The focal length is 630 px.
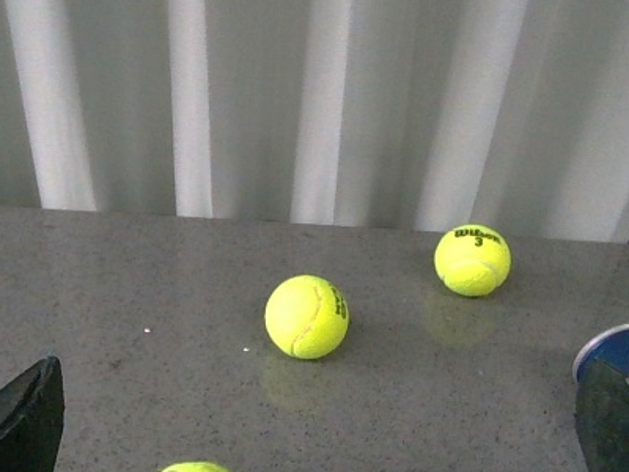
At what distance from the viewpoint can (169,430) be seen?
429mm

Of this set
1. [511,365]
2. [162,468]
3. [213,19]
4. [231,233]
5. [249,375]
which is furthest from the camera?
[231,233]

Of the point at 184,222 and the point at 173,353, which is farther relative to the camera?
the point at 184,222

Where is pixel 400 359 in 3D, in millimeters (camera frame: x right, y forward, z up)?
(70, 527, -103)

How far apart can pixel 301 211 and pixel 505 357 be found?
0.917 ft

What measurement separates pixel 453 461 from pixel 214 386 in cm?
18.0

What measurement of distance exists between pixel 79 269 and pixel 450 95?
408 millimetres

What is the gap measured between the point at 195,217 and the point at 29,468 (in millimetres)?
635

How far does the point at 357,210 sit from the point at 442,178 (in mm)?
98

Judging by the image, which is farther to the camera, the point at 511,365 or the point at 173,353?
the point at 511,365

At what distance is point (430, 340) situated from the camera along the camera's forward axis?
1.819 feet

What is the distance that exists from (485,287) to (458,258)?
0.120 feet

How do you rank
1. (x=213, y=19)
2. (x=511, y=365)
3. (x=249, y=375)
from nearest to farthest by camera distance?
(x=249, y=375) → (x=511, y=365) → (x=213, y=19)

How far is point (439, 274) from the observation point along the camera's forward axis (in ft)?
2.064

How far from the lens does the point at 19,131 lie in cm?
65.9

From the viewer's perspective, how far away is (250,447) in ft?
1.392

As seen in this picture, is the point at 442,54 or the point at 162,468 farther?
the point at 442,54

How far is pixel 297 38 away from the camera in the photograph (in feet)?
2.014

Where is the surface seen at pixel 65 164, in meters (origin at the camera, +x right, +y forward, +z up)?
(-0.270, 0.660, 0.078)

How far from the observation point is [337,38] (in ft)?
1.983

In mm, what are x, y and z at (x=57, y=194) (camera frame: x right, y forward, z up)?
(-289, 683, 47)

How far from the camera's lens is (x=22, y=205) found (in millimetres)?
715

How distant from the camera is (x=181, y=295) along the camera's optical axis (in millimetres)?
571
